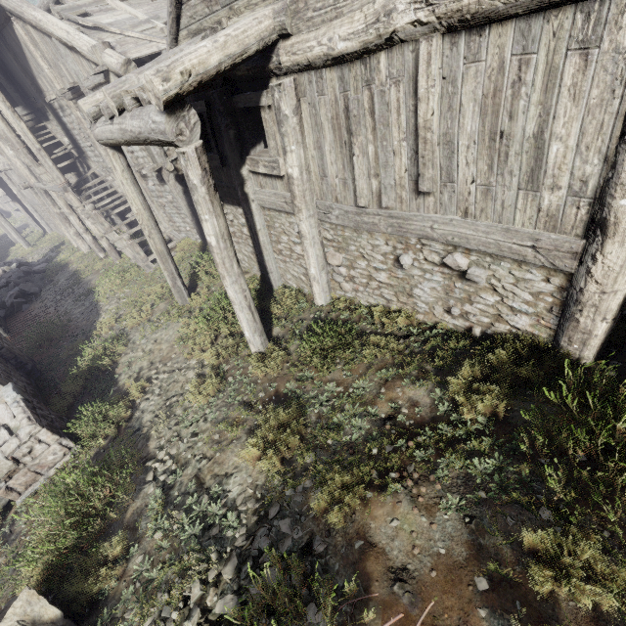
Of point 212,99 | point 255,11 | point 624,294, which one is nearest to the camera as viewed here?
point 624,294

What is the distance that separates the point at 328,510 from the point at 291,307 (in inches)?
201

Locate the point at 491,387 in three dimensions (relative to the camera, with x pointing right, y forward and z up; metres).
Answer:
(2.29, 4.02, -0.96)

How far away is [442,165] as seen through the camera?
13.5ft

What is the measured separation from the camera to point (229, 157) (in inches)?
282

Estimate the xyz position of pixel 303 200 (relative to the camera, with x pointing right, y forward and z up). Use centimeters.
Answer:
(-18, 616, 222)

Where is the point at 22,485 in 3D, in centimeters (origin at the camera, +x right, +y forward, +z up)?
(-595, 642, -354)

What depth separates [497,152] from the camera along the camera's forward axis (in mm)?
3561

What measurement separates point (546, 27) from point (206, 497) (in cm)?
679

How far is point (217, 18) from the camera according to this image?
5.75 metres

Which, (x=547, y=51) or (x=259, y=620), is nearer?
(x=547, y=51)

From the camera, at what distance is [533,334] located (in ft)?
14.7

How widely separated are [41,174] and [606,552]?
2027 centimetres

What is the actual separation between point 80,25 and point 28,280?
1367cm

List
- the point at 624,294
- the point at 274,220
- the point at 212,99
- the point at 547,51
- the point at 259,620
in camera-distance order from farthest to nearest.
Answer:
the point at 274,220
the point at 212,99
the point at 624,294
the point at 259,620
the point at 547,51

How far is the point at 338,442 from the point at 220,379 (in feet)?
11.1

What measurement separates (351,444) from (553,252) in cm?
353

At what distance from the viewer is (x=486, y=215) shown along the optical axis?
13.4 feet

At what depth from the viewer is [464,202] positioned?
4.20m

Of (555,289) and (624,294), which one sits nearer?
(624,294)

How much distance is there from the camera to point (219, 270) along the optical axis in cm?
579

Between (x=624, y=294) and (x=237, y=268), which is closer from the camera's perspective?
(x=624, y=294)

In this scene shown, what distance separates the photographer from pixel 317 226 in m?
6.56
